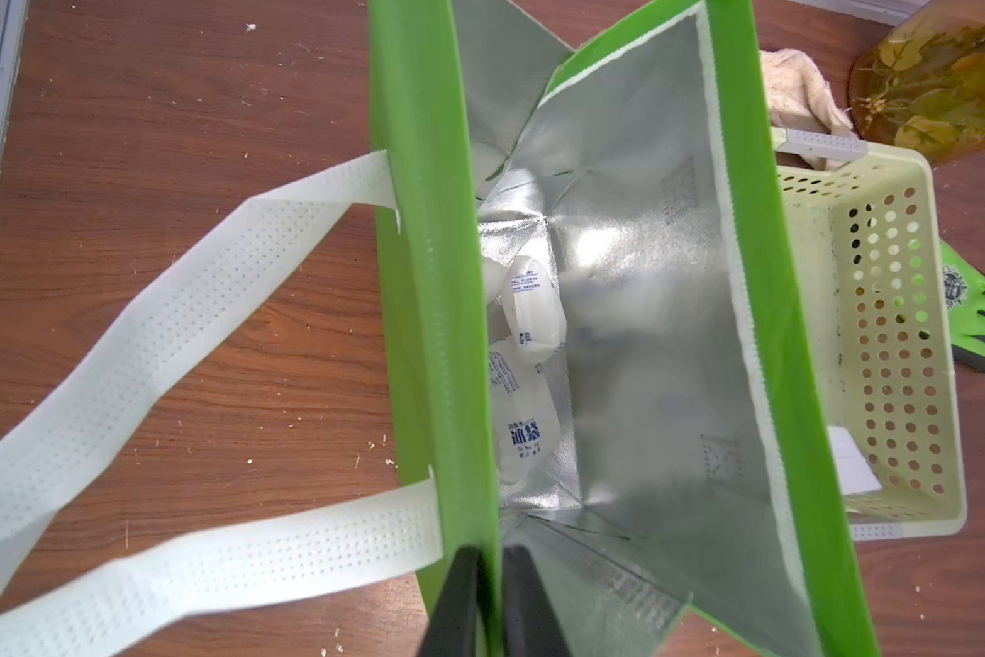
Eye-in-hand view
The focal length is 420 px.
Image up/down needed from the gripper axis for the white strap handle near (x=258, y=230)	Up
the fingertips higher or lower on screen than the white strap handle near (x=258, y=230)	Lower
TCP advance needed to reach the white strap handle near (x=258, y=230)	0.045 m
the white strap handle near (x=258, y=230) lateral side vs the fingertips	Left
